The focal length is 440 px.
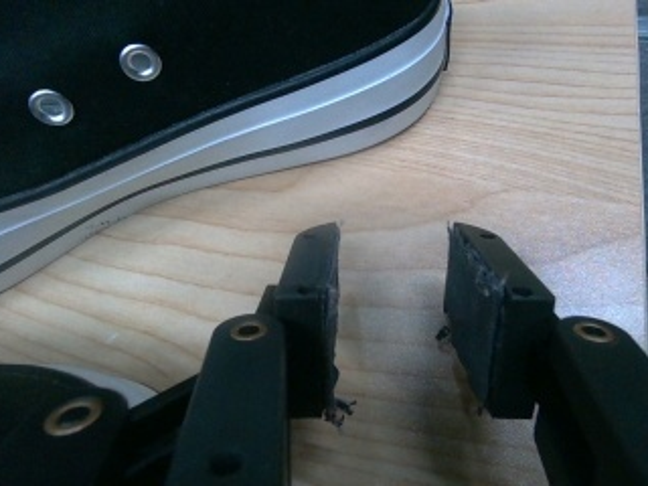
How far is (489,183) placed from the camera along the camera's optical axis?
0.128 meters

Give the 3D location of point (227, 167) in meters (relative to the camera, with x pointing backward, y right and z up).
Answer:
(-0.134, -0.029, 0.023)

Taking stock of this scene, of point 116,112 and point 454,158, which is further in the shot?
point 454,158

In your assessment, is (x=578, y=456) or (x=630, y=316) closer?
(x=578, y=456)

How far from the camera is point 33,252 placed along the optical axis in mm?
130

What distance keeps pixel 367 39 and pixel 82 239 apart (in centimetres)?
10.5

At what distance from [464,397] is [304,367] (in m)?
0.047

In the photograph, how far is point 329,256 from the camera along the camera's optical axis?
0.085 metres

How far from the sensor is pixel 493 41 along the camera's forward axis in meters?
0.157

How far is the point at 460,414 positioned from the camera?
9.9cm

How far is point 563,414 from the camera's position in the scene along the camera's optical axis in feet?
0.207

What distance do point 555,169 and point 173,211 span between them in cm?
11.9

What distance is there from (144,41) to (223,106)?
0.074ft

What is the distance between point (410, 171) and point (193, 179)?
6.6 cm

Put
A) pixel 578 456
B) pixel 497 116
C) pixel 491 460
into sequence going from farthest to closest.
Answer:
pixel 497 116 → pixel 491 460 → pixel 578 456

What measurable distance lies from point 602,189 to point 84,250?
0.157 m

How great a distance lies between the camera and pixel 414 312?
0.113 m

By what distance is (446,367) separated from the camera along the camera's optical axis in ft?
0.344

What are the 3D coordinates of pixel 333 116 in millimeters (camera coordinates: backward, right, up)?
(-124, 3, 36)

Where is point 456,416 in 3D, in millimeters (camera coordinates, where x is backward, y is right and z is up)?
(-99, 30, -40)

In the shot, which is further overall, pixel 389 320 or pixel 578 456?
pixel 389 320

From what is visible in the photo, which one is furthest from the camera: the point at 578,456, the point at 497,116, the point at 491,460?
the point at 497,116

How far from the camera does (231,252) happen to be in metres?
0.132
